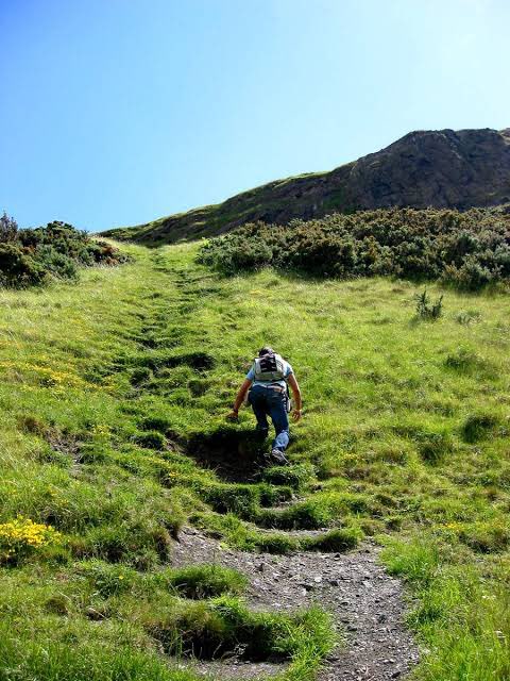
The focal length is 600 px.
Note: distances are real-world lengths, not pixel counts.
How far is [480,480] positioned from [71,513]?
672 cm

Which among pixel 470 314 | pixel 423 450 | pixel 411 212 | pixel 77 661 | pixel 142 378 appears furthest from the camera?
pixel 411 212

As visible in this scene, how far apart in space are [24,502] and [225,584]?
251cm

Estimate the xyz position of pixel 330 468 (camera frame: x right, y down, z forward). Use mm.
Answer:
(1363, 2297, 10836)

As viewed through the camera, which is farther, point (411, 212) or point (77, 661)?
point (411, 212)

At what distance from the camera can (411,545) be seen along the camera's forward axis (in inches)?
307

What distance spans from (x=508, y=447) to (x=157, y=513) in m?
6.89

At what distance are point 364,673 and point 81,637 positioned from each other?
8.04ft

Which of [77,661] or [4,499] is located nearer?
[77,661]

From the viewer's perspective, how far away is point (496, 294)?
2233cm

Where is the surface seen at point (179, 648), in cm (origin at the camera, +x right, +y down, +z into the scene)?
(-67, 272, 534)

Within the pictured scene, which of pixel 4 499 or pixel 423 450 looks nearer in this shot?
pixel 4 499

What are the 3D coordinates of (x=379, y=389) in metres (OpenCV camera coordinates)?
(2.94, 1.16, 14.24)

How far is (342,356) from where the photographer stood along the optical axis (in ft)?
53.8

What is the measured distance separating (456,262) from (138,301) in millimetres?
13503

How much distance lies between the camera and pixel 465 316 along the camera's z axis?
19406mm

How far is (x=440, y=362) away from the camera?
15.6 meters

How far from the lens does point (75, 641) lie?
190 inches

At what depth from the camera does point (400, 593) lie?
6672 mm

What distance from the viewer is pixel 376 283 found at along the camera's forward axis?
25.0m

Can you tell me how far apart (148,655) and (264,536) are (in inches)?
138

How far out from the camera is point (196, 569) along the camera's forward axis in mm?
6617

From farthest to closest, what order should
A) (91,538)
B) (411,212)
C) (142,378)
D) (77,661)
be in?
1. (411,212)
2. (142,378)
3. (91,538)
4. (77,661)
